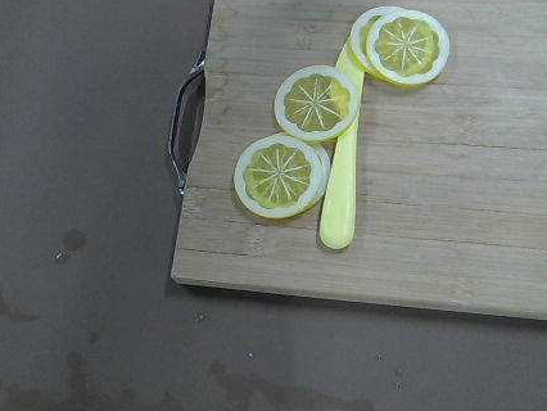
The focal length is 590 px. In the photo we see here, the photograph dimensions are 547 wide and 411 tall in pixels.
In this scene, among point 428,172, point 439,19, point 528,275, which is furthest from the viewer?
point 439,19

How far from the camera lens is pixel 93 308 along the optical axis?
0.400 meters

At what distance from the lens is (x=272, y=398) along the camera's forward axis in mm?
372

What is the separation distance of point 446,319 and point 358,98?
0.512 ft

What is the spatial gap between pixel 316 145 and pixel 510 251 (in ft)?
0.461

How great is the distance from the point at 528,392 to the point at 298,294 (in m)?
0.152

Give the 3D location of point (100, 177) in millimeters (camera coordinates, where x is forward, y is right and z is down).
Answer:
(432, -126, -20)

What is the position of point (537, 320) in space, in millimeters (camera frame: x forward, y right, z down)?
(375, 166, 72)

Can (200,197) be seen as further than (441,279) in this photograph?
Yes

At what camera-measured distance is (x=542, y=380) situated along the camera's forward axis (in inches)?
14.30

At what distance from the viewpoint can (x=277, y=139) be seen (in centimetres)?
40.4

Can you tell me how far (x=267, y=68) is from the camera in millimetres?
432

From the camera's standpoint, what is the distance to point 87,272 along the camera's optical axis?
1.341ft

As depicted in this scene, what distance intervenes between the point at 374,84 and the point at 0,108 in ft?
0.933

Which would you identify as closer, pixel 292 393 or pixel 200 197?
pixel 292 393

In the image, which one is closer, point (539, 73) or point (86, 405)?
point (86, 405)

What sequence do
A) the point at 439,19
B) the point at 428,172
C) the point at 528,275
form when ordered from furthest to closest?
the point at 439,19 > the point at 428,172 > the point at 528,275

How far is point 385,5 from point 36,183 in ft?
0.939

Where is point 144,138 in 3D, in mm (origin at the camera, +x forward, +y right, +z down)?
(440, -96, -50)

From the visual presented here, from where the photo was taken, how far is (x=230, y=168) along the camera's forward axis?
408 millimetres

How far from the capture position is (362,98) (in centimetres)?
41.8

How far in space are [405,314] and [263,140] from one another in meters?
0.148

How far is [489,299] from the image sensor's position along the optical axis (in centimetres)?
36.7
